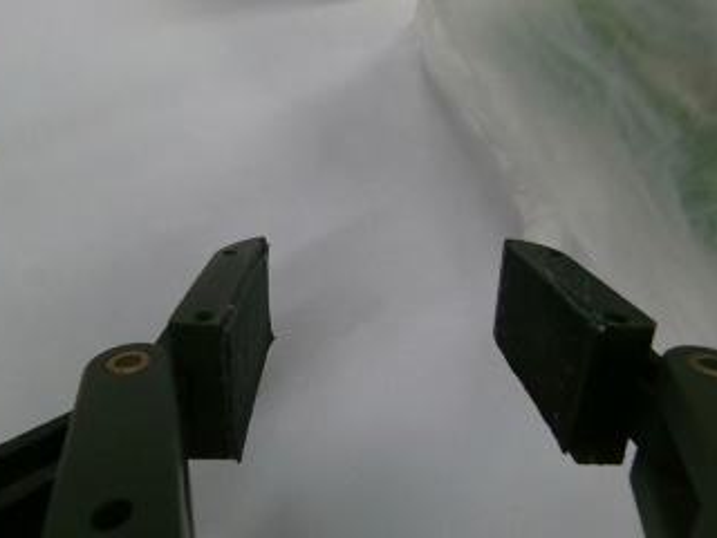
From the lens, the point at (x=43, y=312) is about 0.120 m away.
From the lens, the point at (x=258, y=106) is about 0.168 m away.
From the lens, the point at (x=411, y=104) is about 0.191 m away.
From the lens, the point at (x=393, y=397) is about 0.141 m away.
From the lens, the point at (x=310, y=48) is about 0.188 m away.
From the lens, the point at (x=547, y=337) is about 0.086 m away.
